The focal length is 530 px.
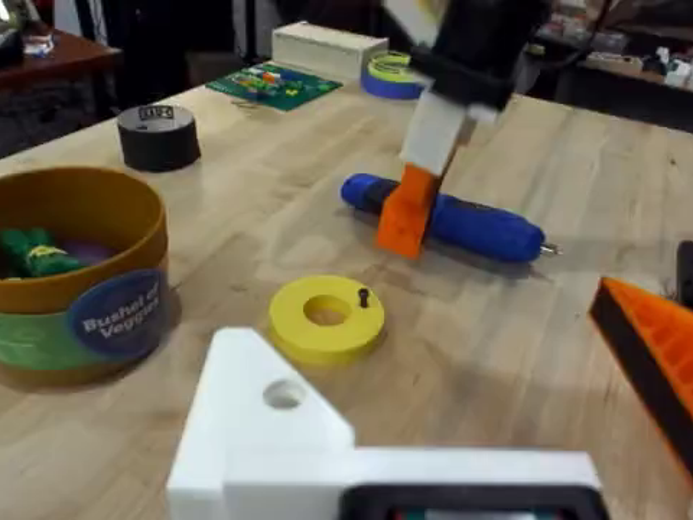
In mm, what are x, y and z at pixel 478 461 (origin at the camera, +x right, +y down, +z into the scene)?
(26, 40, 104)

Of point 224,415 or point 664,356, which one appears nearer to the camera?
point 224,415

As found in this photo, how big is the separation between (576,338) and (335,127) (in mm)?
452

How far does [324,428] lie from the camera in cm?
12.3

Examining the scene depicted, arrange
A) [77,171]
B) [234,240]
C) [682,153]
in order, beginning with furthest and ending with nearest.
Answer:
[682,153] > [234,240] > [77,171]

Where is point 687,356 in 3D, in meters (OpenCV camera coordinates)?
(0.110, 0.031, 0.168)

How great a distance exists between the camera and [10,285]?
275 mm

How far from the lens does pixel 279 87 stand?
33.33 inches

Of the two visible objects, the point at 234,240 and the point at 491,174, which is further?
the point at 491,174

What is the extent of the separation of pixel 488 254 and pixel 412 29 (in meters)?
0.22

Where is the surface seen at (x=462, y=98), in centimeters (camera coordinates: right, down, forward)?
(7.3, -10.1, 33.0)

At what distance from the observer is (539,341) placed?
1.359 feet

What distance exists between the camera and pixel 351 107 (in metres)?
0.81

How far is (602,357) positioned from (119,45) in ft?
7.62

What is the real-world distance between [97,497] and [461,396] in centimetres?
23.2

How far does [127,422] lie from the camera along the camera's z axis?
0.33 meters

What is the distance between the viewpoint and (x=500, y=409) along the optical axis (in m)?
0.36

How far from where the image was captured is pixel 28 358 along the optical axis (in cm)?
31.1

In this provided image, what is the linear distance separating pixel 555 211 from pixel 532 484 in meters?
0.54

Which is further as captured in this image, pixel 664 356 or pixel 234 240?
pixel 234 240

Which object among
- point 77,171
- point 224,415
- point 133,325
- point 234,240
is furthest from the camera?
point 234,240

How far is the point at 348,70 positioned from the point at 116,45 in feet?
5.61

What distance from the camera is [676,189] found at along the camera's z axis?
2.155 ft
